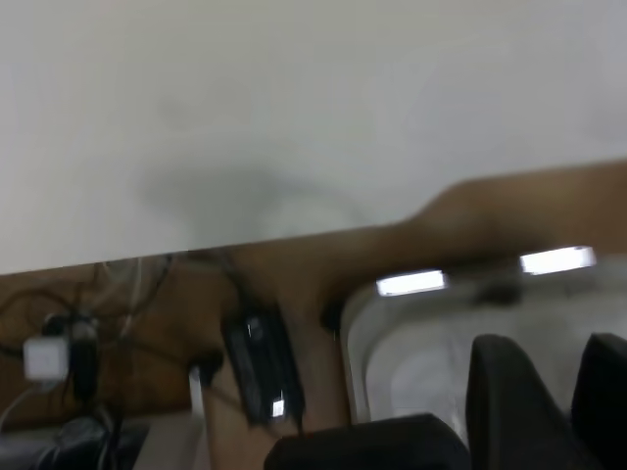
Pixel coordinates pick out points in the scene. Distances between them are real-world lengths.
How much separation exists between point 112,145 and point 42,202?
2.53 inches

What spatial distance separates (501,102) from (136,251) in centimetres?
28.9

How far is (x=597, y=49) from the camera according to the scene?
1.455ft

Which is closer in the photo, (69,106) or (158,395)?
(69,106)

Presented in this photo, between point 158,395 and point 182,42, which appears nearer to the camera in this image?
point 182,42

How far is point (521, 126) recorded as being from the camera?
0.45 meters

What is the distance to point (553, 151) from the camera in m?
0.45

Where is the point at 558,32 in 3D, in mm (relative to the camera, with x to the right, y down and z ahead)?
(173, -152, 440)

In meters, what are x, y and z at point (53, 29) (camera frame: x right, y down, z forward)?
(-0.183, -0.146, 0.416)

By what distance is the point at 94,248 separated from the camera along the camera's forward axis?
1.439ft

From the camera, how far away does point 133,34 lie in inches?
16.54

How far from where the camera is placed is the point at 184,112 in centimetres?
43.0

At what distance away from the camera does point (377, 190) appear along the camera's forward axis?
44.7 centimetres

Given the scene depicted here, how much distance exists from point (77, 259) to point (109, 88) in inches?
4.92

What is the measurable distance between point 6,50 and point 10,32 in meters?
0.01

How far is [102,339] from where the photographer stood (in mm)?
1241

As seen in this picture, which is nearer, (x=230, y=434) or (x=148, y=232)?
(x=148, y=232)

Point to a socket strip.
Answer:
(263, 368)
